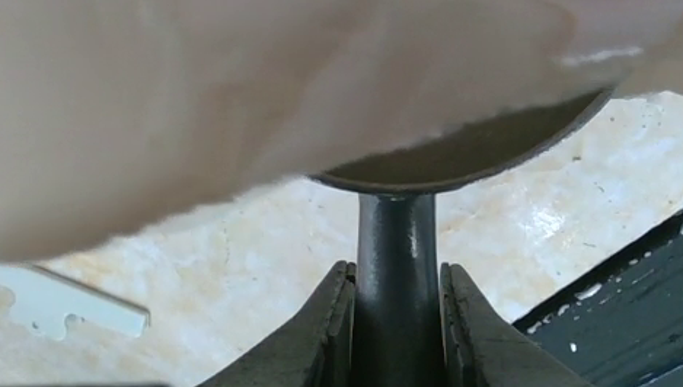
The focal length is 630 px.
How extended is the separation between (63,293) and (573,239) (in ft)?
1.101

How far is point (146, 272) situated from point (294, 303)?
102mm

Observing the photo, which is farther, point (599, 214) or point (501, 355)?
point (599, 214)

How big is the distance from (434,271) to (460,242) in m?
0.197

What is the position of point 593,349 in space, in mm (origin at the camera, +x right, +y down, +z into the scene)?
(134, 83, 322)

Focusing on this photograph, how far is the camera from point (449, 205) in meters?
0.307

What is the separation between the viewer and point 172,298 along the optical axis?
1.371ft

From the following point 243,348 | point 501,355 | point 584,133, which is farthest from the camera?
point 243,348

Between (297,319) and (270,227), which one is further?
(270,227)

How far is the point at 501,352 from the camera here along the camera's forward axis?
0.091m

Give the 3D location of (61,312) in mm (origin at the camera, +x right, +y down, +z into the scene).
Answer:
(-190, 81, 448)

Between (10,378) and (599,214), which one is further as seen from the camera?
(10,378)

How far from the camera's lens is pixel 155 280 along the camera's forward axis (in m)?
0.414

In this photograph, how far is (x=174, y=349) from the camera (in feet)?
1.474

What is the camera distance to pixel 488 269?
1.049 ft

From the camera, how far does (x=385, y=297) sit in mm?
120

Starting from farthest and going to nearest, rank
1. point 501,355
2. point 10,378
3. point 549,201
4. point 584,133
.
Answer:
point 10,378 > point 549,201 > point 584,133 > point 501,355

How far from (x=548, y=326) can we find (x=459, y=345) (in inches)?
9.79

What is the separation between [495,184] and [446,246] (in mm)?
48

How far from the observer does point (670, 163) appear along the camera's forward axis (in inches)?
10.10

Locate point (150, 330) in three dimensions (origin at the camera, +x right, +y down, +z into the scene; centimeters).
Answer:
(-13.0, 9.5, 44.5)

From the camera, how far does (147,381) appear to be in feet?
1.583

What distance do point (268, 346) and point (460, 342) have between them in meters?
0.030
